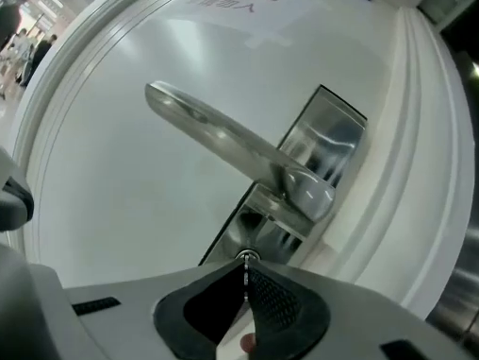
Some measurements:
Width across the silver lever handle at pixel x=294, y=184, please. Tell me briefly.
The width of the silver lever handle at pixel x=294, y=184 is 1.9 centimetres.

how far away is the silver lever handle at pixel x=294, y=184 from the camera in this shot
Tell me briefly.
Looking through the camera, the silver lever handle at pixel x=294, y=184 is about 6.5 centimetres away.

